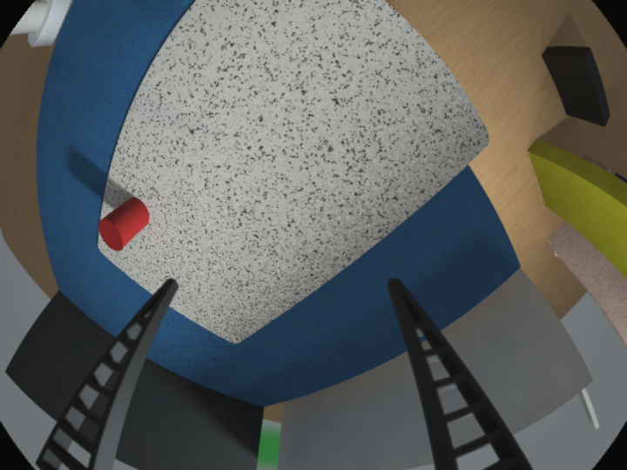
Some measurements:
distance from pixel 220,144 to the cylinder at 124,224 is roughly 120 mm
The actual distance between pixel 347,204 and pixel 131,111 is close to 220 mm.
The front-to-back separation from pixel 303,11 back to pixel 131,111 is 33 mm.
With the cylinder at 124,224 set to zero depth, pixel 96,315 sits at 187 mm.
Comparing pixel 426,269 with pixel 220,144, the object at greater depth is pixel 426,269.
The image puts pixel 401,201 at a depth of 186 mm.
